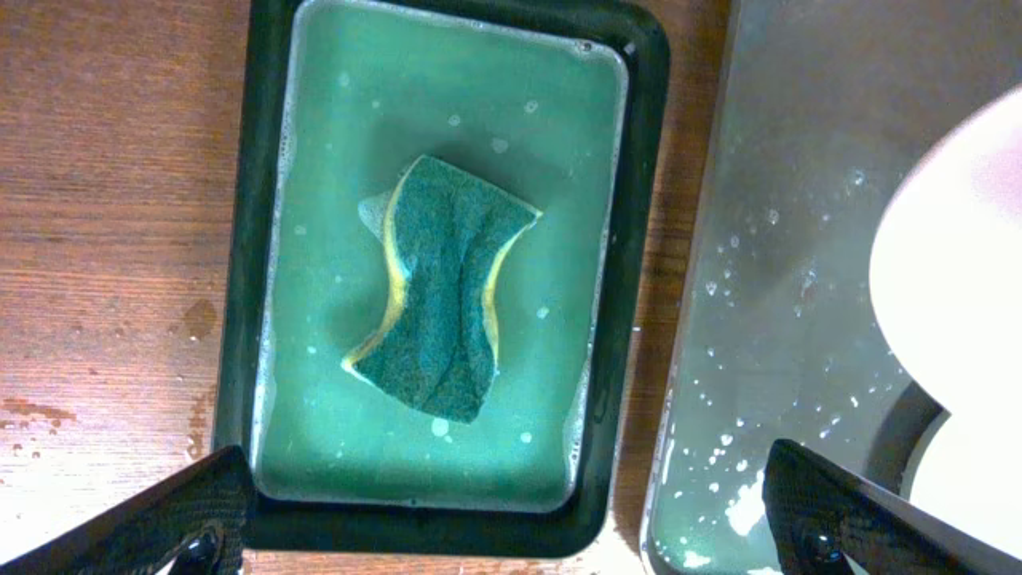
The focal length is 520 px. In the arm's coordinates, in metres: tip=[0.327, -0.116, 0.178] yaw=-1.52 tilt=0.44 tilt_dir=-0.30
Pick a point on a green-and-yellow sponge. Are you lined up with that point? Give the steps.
Green-and-yellow sponge: at (439, 288)
Going straight down, the gripper lands at: (460, 340)
Offset right in the image ≈ -0.011 m
Offset up in the image ≈ 0.026 m
Image right, in the arm's axes = (cos(yaw), sin(yaw)) = (cos(-1.52), sin(-1.52)) = (0.051, -0.999)
Image up, in the arm's axes = (-sin(yaw), cos(yaw)) = (0.999, 0.051)
Move = offset right × image right + offset up × image up = -0.011 × (0.051, -0.999) + 0.026 × (0.999, 0.051) = (0.025, 0.012) m
Target = tip + move = (0.327, -0.116) + (0.025, 0.012) = (0.352, -0.104) m
Length of the move = √(0.025² + 0.012²) = 0.028 m
Lined up (within 0.02 m)? 0.028 ≥ 0.02, so no
